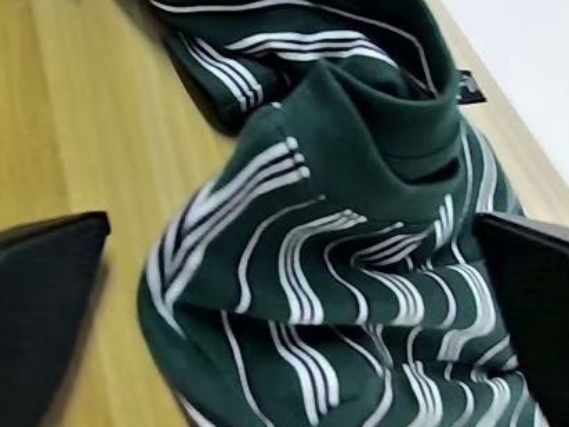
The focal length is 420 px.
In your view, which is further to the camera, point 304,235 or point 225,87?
point 225,87

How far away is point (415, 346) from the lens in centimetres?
15.6

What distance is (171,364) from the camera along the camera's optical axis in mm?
104

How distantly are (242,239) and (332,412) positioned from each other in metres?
0.067

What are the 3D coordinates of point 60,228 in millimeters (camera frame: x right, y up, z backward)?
(-42, -3, -76)

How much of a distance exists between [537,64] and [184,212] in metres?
0.612

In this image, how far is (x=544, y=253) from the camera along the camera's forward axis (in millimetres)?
75

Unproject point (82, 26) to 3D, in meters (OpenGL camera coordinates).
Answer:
(-0.075, 0.069, -0.147)

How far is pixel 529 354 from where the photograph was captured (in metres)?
0.080

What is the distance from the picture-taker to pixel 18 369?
6.9 cm

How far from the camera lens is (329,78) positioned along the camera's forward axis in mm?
109

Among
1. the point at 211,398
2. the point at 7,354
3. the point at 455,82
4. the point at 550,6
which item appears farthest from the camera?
the point at 550,6

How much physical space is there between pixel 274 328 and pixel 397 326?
48mm

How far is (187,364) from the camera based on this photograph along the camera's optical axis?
0.105m

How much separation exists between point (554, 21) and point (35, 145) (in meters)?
0.644

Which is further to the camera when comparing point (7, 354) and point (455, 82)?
point (455, 82)

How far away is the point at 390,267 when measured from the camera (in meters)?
0.147

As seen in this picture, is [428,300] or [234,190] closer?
[234,190]

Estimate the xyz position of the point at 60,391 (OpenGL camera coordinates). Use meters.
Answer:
(-0.047, -0.038, -0.087)

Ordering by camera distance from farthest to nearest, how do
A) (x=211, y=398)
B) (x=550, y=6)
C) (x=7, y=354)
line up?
1. (x=550, y=6)
2. (x=211, y=398)
3. (x=7, y=354)

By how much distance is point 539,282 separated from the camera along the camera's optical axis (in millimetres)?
77
